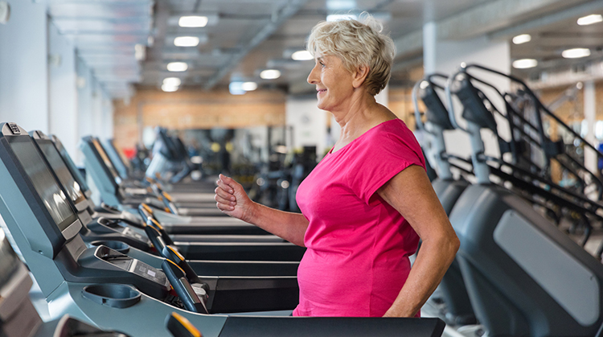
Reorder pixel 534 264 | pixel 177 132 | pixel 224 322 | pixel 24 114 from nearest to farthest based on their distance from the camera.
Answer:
pixel 224 322, pixel 534 264, pixel 24 114, pixel 177 132

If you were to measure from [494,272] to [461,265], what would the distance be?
227 millimetres

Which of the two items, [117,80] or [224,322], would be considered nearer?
[224,322]

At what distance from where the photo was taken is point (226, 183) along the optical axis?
1.62 meters

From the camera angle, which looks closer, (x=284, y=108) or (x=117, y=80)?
(x=117, y=80)

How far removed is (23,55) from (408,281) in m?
4.72

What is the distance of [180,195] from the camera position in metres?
6.00

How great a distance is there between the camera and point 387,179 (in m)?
1.27

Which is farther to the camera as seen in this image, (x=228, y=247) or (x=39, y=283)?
(x=228, y=247)

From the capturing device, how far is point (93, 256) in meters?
1.45

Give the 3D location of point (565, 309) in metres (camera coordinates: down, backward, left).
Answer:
(0.60, -2.36, -1.12)

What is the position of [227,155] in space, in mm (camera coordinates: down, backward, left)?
(-292, -12555, 1688)

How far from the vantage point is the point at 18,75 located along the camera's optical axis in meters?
4.89

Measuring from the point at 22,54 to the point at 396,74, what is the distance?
10236mm

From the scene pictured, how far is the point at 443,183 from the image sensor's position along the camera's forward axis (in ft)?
10.5

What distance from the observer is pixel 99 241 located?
179cm

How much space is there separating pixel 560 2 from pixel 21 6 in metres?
5.56

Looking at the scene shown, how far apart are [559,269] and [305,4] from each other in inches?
223

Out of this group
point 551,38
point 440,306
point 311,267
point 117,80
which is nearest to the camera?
point 311,267

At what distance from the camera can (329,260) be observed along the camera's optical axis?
140 centimetres

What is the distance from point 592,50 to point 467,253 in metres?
10.2

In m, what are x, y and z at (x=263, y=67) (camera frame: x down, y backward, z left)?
(-2.46, -13.54, 0.93)

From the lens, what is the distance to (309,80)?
4.78 ft
